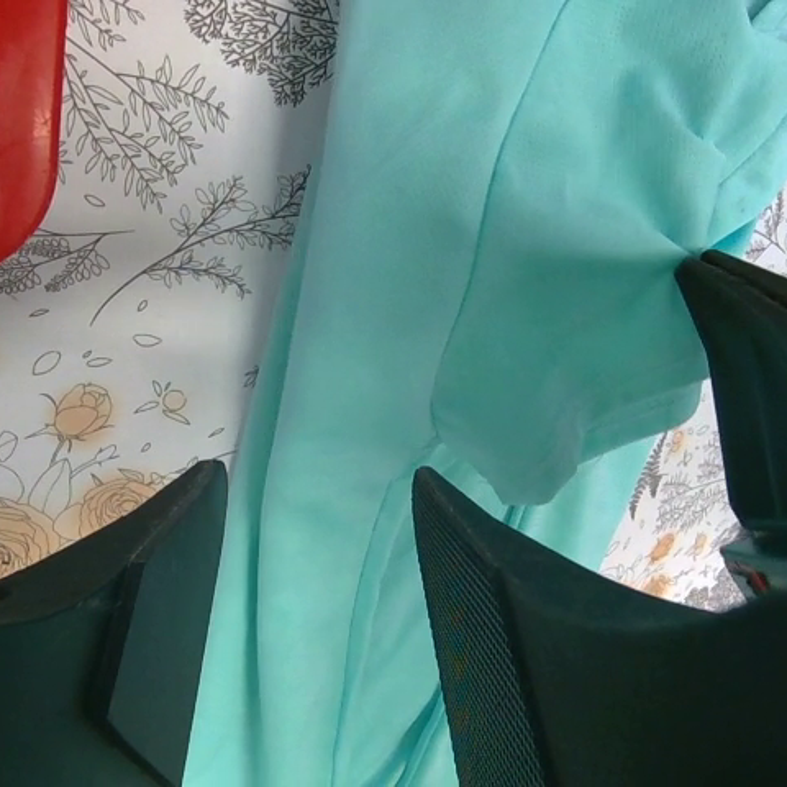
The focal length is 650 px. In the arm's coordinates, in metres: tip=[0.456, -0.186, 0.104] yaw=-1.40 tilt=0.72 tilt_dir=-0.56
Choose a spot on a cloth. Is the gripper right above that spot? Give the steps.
Cloth: at (436, 294)
Where the gripper would land: (193, 376)
Gap right in the image ≈ 0.077 m
Gap up in the image ≈ 0.025 m
Image right, in the arm's axes = (cos(yaw), sin(yaw)) = (cos(-1.40), sin(-1.40)) = (0.170, -0.985)
Image up, in the arm's axes = (-sin(yaw), cos(yaw)) = (0.985, 0.170)
Move = gap right × image right + gap up × image up = 0.077 × (0.170, -0.985) + 0.025 × (0.985, 0.170) = (0.038, -0.072) m
New position = tip + move = (0.456, -0.186) + (0.038, -0.072) = (0.494, -0.258) m
Length of the move = √(0.038² + (-0.072)²) = 0.081 m
Lined up (within 0.02 m)? 0.081 ≥ 0.02, so no
